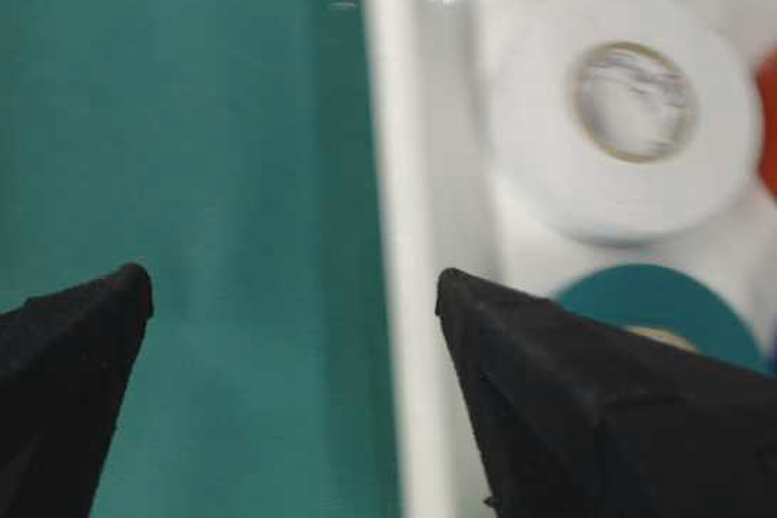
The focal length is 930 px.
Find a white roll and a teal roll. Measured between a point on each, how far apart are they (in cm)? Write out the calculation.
White roll: pixel (626, 119), depth ≈ 27.1 cm
Teal roll: pixel (636, 295), depth ≈ 24.8 cm
Difference across the image ≈ 5.1 cm
Depth difference = 27.1 - 24.8 = 2.3 cm
Total distance = √(difference across the image² + depth difference²) = √(5.1² + 2.3²) = 5.6 cm
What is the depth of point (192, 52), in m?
0.272
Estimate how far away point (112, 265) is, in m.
0.255
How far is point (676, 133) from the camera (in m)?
0.265
